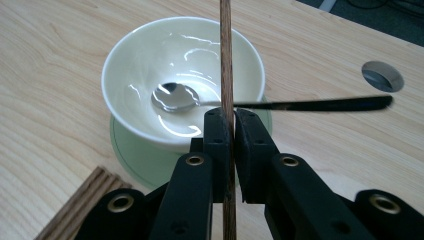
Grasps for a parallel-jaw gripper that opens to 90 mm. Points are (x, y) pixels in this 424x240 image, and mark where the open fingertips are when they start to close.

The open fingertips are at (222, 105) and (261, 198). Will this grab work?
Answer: No

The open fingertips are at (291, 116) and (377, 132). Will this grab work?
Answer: No

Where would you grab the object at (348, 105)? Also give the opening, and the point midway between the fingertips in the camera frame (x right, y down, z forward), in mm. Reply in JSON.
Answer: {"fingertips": [[279, 128], [297, 95]], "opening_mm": 28, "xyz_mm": [47, -5, 131]}

